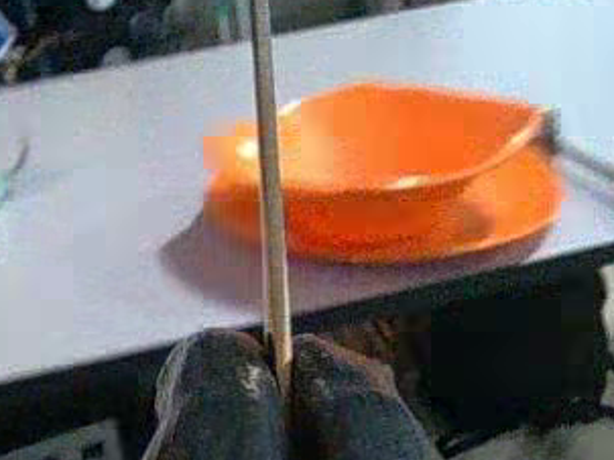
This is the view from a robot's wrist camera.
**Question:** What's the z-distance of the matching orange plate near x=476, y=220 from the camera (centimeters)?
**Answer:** 44.5cm.

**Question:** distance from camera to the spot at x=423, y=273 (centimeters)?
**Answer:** 43.1cm.

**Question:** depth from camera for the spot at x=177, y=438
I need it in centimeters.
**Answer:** 7.0cm.

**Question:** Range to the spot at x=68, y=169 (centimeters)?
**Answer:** 65.3cm.

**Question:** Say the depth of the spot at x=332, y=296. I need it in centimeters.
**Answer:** 42.5cm.

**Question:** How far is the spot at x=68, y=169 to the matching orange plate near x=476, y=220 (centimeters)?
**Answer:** 35.1cm.

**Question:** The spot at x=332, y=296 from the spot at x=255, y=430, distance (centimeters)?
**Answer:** 35.5cm.

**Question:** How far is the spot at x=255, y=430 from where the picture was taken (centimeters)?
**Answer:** 7.0cm.

